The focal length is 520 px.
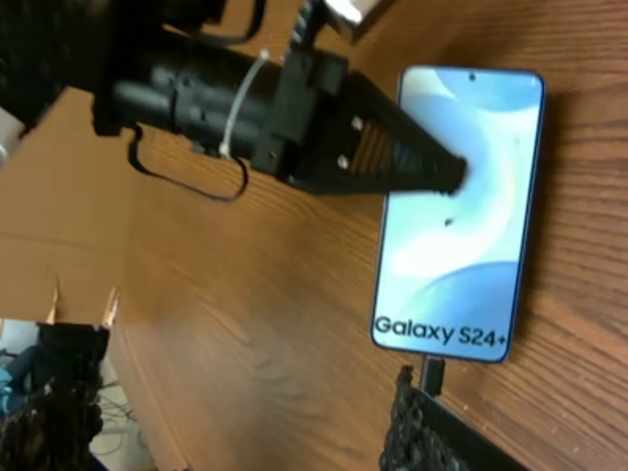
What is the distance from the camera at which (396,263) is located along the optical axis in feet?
0.973

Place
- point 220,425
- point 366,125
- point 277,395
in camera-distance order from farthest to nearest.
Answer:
point 220,425 → point 277,395 → point 366,125

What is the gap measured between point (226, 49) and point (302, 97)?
0.062 m

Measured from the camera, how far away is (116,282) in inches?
35.17

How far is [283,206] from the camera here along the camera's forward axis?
0.516m

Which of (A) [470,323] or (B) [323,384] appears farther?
(B) [323,384]

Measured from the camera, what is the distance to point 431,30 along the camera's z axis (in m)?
0.394

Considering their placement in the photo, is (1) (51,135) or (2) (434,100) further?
(1) (51,135)

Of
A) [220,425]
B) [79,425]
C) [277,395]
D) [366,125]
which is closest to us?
[79,425]

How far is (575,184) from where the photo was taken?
0.300 meters

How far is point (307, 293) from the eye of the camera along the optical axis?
1.535 ft

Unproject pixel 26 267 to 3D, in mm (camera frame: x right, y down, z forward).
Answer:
(-481, 55, 802)

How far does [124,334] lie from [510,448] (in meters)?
0.686

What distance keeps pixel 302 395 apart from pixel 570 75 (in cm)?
31.3

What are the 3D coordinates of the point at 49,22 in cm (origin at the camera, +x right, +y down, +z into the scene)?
(-12.2, -9.9, 22.1)

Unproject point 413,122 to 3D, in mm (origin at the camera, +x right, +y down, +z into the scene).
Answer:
(50, -59, 274)

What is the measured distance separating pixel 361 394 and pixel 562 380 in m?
0.151

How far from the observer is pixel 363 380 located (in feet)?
1.319

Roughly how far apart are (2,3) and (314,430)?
377 mm

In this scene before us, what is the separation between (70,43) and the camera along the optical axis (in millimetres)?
228

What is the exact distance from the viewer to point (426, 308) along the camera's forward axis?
11.61 inches

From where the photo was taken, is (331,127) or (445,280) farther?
(445,280)

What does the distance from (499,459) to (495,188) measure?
23.4cm
